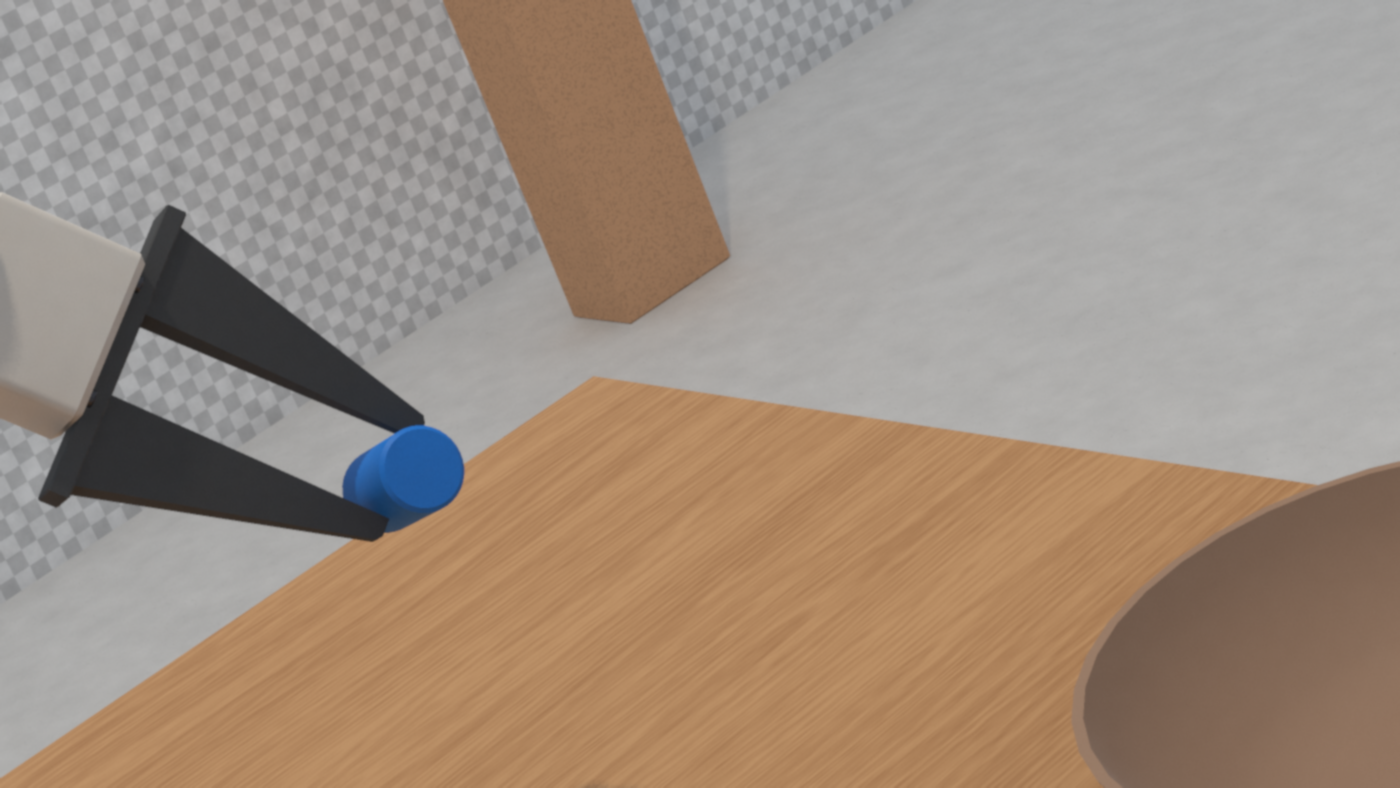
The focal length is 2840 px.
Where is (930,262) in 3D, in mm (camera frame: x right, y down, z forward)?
(299, -170, 3678)

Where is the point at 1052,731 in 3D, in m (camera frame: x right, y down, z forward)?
(0.098, 0.093, 0.785)

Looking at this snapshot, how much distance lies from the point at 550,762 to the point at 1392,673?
266 mm

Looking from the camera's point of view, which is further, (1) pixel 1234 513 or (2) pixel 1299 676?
(1) pixel 1234 513

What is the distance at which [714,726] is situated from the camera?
856 millimetres

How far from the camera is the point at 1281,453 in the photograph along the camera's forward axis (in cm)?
287.1

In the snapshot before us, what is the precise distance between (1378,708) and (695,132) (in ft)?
12.41

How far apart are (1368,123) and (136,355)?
1665 millimetres

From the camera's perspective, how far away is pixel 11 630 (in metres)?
3.68

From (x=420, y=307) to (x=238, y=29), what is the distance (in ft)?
1.64

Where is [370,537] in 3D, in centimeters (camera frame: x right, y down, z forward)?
(-9.1, 4.0, 78.2)

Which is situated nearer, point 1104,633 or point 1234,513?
point 1104,633

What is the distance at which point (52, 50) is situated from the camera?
3766 mm

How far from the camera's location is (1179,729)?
0.72 metres

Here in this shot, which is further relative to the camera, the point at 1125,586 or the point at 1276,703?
the point at 1125,586

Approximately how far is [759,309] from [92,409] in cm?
300.6

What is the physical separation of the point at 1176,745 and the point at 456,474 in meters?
0.21

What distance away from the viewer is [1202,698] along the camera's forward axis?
732 millimetres

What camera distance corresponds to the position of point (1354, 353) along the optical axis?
301.2 cm

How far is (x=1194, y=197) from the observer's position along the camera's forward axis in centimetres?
355.5

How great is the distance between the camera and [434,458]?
0.78 m
